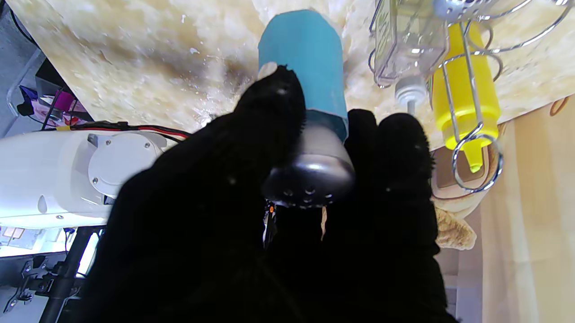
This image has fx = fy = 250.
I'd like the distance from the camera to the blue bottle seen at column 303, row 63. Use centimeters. Close to 11.9 cm.
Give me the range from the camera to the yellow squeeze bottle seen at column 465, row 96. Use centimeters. 19.9 cm from the camera.
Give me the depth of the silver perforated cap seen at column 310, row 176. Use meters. 0.098 m or so.
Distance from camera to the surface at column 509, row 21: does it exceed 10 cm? Yep
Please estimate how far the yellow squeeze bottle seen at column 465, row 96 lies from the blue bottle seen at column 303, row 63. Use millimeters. 159 mm or so.
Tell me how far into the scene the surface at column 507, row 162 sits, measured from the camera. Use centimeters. It's 36.6 cm away.
